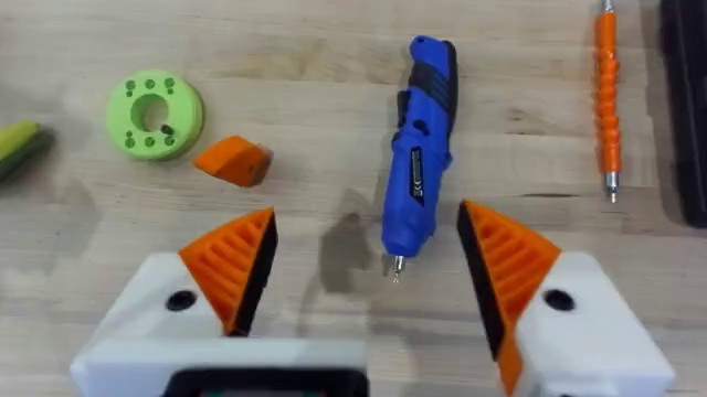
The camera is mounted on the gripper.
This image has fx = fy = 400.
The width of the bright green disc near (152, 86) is 90 millimetres.
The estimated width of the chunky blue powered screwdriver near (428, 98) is 51 millimetres.
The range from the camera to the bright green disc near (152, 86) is 397 millimetres.
